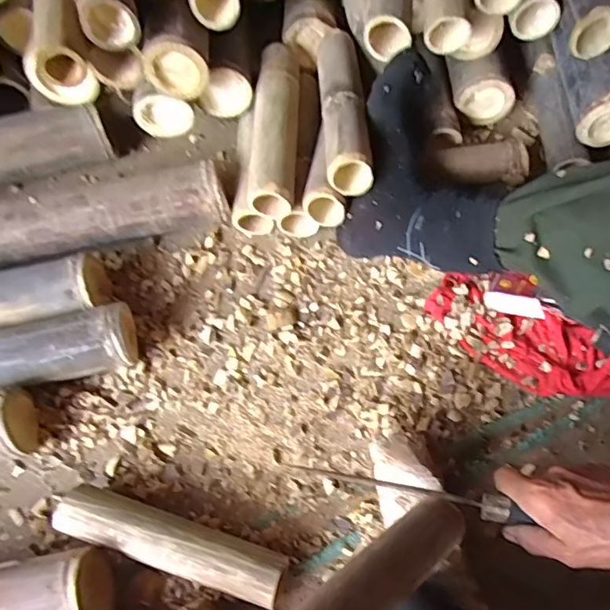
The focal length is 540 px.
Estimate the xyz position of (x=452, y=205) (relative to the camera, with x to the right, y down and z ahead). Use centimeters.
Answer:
(16.2, -10.6, 59.1)

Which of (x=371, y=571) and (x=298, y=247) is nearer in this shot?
(x=371, y=571)

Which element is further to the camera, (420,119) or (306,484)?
(420,119)

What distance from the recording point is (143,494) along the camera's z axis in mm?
593

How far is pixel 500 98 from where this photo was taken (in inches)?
28.81

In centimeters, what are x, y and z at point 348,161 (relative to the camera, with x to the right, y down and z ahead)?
(5.0, -15.4, 61.3)

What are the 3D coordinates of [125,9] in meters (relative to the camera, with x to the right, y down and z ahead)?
(-0.178, -0.294, 0.609)

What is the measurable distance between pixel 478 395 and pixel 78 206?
528 millimetres

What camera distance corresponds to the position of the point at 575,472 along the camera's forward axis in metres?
0.424

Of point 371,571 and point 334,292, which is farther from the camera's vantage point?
point 334,292

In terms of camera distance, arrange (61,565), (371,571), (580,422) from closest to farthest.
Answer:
(371,571) → (61,565) → (580,422)

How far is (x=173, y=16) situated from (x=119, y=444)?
1.610ft

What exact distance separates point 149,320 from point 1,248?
195 millimetres

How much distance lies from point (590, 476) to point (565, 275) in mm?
195

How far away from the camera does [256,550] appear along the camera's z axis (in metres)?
0.520

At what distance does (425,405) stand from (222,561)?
0.901ft

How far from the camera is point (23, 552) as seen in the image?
587 millimetres

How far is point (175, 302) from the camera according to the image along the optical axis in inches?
27.96

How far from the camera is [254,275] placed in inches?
28.24

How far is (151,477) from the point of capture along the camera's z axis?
602 mm

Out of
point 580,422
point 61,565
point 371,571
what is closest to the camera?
point 371,571

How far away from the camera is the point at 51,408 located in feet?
2.127

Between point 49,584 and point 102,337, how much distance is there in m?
0.251
